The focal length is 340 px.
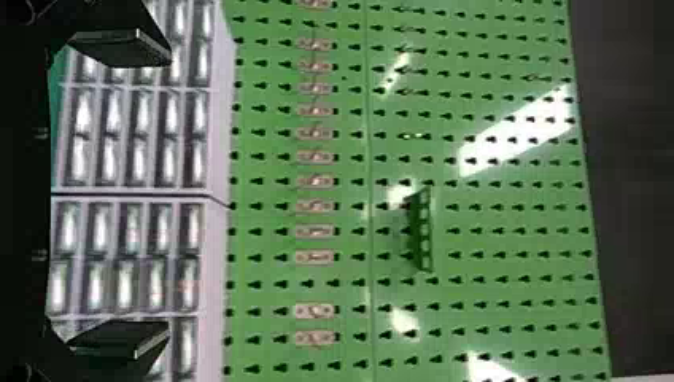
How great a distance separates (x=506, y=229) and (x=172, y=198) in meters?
0.639

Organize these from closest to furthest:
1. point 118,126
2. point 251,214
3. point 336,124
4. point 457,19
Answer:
point 118,126 < point 251,214 < point 336,124 < point 457,19

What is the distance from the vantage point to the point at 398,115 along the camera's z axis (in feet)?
2.399

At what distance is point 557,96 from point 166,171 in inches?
32.81

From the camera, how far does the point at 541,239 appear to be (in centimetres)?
72.6

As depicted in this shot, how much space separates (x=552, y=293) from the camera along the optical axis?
27.99 inches

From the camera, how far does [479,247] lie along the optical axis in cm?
70.8

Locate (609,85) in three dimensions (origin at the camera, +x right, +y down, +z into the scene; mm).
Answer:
(705, -284, 883)

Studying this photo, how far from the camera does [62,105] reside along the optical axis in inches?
20.07

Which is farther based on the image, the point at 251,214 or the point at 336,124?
the point at 336,124

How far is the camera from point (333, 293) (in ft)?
2.162

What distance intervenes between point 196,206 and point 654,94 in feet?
3.750

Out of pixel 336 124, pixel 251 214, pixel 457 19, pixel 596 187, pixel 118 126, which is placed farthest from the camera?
pixel 596 187

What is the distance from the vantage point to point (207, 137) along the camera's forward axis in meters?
0.527

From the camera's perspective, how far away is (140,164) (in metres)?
0.508

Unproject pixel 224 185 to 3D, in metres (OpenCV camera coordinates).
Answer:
(-0.208, -0.016, 0.628)

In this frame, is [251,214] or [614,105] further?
[614,105]

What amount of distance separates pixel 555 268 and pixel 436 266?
0.296 metres

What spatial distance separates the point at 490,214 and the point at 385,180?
0.233m

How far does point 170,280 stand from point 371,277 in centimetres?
35.8

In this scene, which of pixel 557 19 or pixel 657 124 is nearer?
pixel 557 19

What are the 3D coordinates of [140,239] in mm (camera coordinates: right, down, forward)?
(-283, 64, 487)

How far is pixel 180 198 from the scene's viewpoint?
1.657 feet
